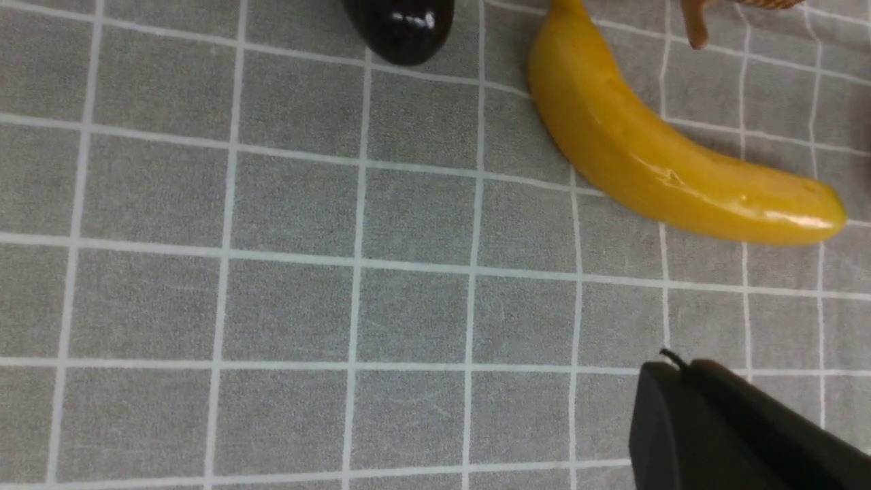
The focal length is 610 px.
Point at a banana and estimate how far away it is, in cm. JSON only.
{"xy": [653, 163], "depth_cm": 25.8}
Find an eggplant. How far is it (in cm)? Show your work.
Pixel: (401, 24)
Opposite edges: (357, 33), (449, 33)
Size in the image = 449 - 357 = 92 px
Actual size: about 3.5 cm
Distance = focal length * actual size / size in the image = 610 * 3.5 / 92 = 23.2 cm
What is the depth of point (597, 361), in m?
0.279
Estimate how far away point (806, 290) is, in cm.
33.0
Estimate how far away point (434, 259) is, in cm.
25.8
